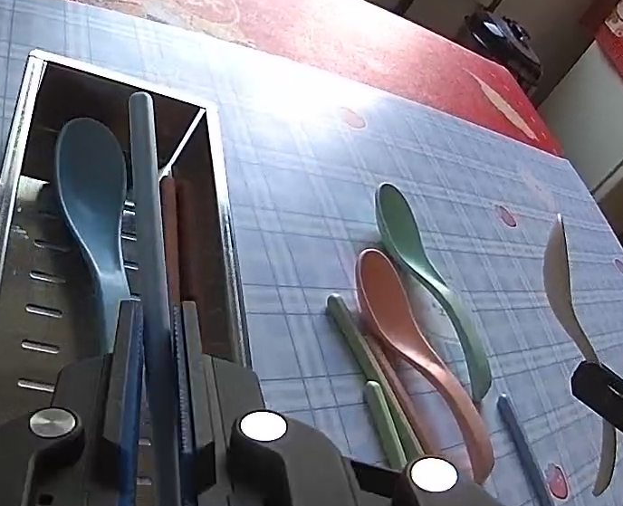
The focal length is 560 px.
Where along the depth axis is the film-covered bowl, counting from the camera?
I'd need a view that shows the film-covered bowl, and this one doesn't.
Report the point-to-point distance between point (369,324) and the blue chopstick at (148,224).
approx. 18.5 centimetres
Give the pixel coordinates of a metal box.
(1,241)
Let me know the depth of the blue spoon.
approx. 22.6 centimetres
